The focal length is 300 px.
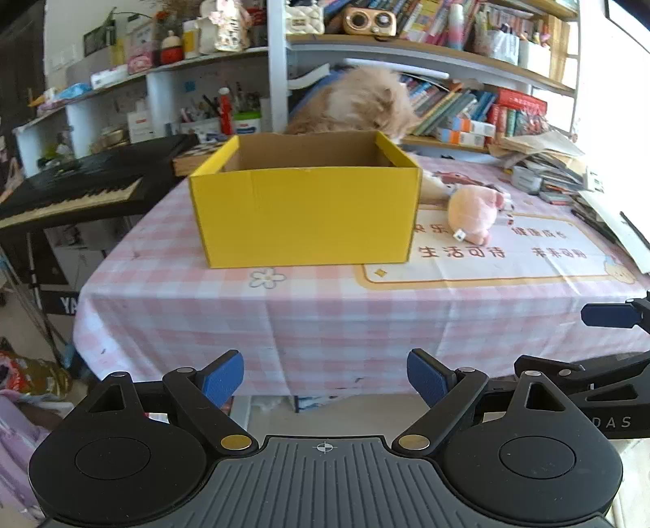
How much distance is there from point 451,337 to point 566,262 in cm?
24.4

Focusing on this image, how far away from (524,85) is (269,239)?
1198mm

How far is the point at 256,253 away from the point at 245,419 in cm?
78.2

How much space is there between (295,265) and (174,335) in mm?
180

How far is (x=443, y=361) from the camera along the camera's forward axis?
366mm

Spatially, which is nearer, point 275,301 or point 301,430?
point 275,301

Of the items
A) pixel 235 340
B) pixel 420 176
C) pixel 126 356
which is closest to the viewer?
pixel 420 176

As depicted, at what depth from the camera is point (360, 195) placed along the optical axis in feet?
0.965

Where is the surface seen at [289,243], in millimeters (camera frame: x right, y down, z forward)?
(-40, -39, 325)

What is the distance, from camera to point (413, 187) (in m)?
0.291

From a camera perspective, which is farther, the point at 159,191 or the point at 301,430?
the point at 301,430

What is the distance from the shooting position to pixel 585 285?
321 mm

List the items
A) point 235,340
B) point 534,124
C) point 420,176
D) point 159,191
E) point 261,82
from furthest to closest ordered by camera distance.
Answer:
point 261,82 > point 534,124 > point 159,191 > point 235,340 > point 420,176

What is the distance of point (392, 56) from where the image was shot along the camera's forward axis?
727mm

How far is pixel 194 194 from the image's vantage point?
0.927 feet

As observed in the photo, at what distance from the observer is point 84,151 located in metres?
0.801

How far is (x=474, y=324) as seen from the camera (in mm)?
325

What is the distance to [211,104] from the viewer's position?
0.825m

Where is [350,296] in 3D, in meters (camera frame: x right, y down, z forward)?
(0.024, 0.017, 0.308)

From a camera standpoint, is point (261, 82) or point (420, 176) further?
point (261, 82)

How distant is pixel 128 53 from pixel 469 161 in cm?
114.3

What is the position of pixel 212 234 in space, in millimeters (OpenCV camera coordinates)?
(-125, -49, 314)

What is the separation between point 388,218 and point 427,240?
0.362 ft
